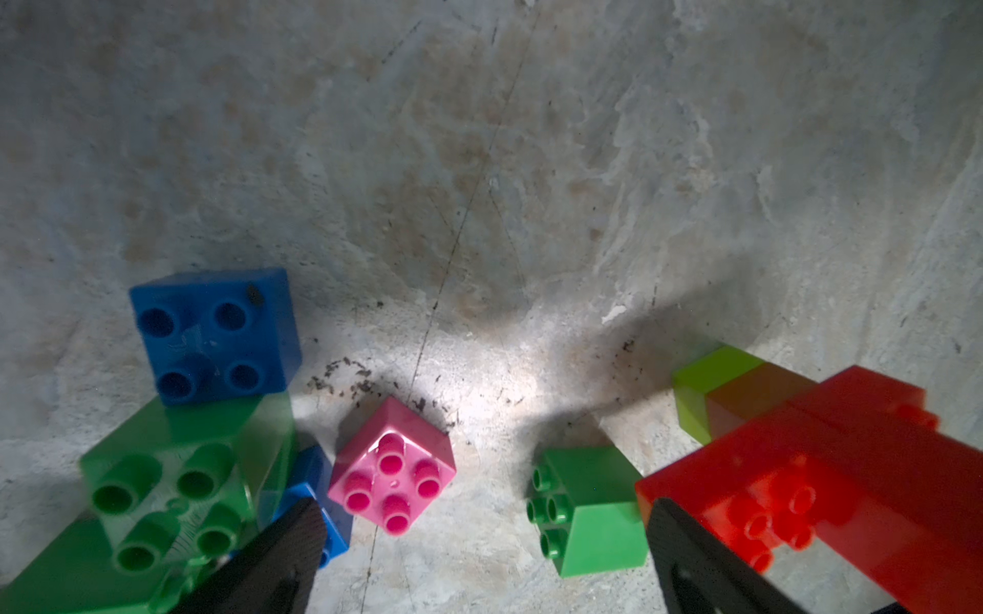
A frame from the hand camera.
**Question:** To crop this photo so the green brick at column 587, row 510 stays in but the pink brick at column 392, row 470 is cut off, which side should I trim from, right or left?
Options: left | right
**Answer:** left

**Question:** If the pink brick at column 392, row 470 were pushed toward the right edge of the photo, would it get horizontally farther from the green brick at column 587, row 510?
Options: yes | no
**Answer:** no

